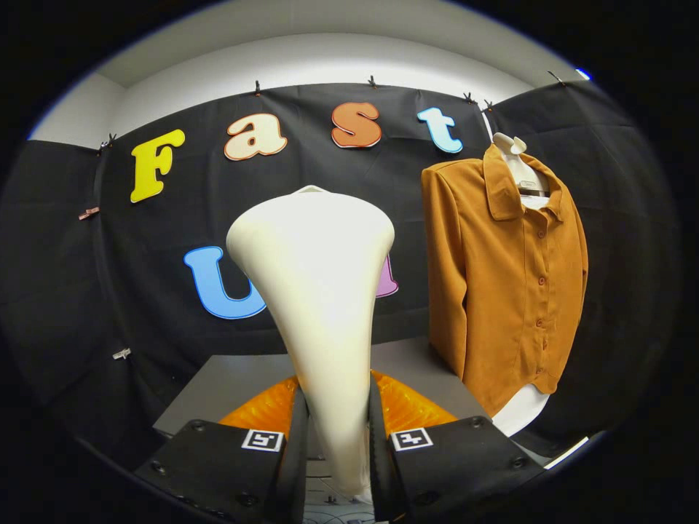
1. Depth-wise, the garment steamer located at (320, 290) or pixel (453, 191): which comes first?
the garment steamer located at (320, 290)
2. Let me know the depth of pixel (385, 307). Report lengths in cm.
~89.5 cm
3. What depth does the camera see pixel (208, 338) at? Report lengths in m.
~0.756 m
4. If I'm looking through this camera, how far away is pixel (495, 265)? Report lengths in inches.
~13.1 in
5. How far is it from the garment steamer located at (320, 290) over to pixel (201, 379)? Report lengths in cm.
~47.6 cm
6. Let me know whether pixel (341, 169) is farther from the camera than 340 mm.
yep
